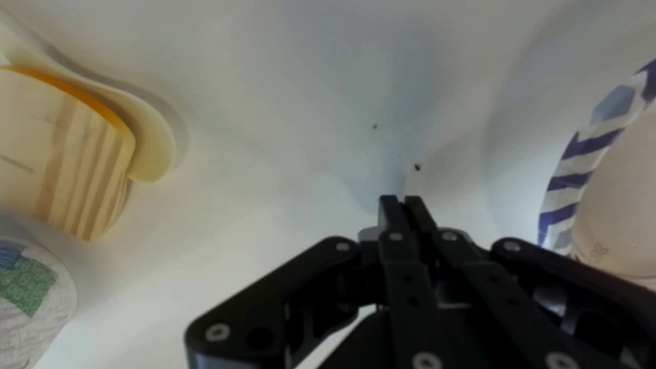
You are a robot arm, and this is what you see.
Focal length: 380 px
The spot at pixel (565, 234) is four centimetres above the table.
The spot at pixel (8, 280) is three centimetres above the table.
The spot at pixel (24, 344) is four centimetres above the table.
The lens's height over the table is seventeen centimetres.
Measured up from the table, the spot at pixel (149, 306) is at zero centimetres.
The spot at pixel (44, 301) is two centimetres above the table.
